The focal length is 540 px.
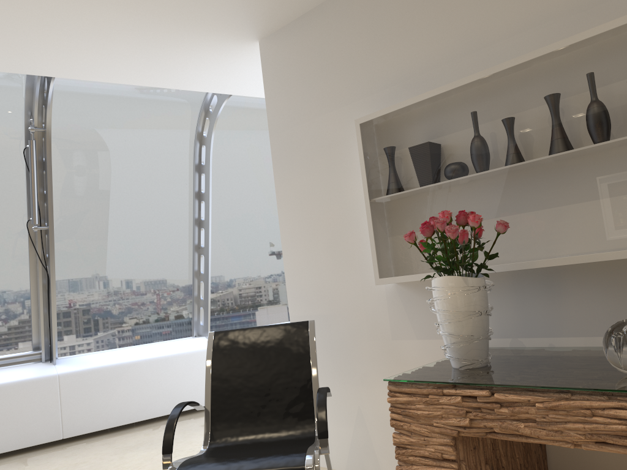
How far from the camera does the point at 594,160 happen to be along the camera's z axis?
2163 millimetres

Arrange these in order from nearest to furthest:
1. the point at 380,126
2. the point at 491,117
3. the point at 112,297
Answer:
the point at 491,117, the point at 380,126, the point at 112,297

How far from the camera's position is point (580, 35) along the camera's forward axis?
7.19 feet

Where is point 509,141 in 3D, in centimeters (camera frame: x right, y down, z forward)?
(87, -42, 240)

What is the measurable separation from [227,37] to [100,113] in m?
2.05

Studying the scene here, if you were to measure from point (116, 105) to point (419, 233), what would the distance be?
3.65 metres

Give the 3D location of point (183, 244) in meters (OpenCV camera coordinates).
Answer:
(-1.41, 0.10, 5.93)

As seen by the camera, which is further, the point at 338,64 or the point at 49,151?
the point at 49,151

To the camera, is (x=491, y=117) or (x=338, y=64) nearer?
(x=491, y=117)

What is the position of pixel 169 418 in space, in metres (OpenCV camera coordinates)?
(-0.68, 0.86, 2.55)

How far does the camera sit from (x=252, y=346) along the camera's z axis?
3.07 metres

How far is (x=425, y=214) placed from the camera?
271 centimetres

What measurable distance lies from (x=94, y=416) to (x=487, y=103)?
4422 millimetres

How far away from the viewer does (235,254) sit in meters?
6.29

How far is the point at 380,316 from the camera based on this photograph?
3.12 meters

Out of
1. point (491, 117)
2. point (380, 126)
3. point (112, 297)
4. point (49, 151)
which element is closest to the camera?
point (491, 117)

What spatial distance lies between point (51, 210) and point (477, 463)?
4.50 meters

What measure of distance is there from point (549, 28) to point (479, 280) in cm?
121

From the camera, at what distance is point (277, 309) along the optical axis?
6712mm

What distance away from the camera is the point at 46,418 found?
4.81 metres

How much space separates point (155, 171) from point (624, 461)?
4.76 metres

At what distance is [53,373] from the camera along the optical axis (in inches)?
193

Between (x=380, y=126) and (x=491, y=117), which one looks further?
(x=380, y=126)
